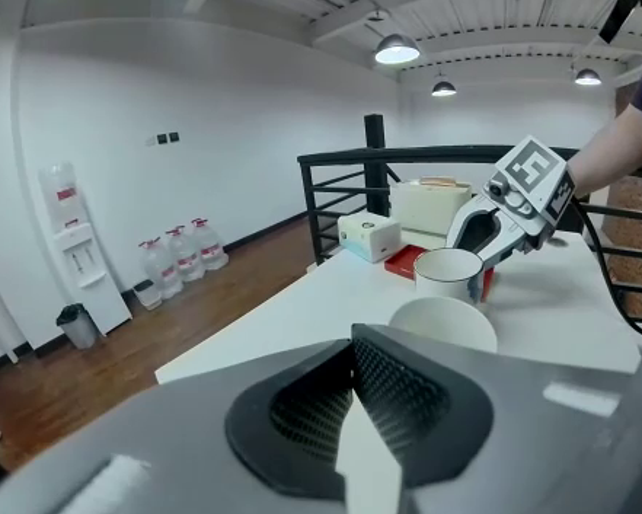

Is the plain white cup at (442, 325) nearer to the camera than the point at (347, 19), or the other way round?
the plain white cup at (442, 325)
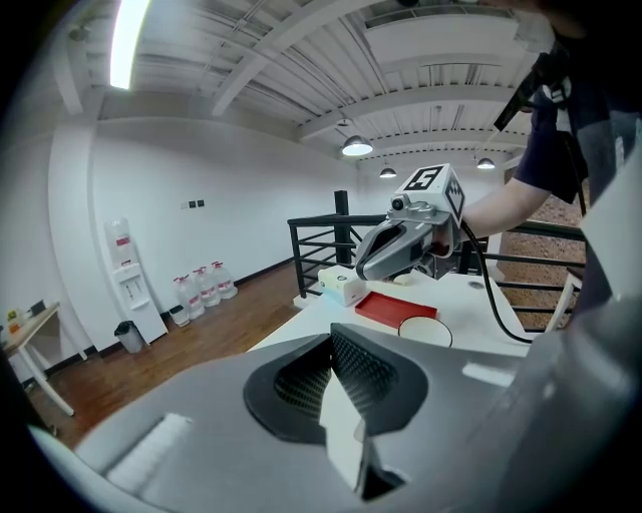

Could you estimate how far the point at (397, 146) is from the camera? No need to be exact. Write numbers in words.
ten feet
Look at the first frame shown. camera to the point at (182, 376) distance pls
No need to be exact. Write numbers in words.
one foot
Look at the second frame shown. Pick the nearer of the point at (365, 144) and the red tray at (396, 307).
the red tray at (396, 307)
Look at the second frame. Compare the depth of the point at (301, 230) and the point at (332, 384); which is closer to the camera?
the point at (332, 384)
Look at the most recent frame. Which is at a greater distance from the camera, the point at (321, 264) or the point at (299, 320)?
the point at (321, 264)
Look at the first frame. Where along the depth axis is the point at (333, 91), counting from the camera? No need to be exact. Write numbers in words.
nine feet
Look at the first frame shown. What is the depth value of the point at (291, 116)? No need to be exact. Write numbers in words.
eight feet
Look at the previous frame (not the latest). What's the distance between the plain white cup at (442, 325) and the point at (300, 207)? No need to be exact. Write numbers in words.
ten feet
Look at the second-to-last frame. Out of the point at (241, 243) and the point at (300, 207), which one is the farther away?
the point at (300, 207)
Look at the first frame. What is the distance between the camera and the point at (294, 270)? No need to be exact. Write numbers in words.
seven feet
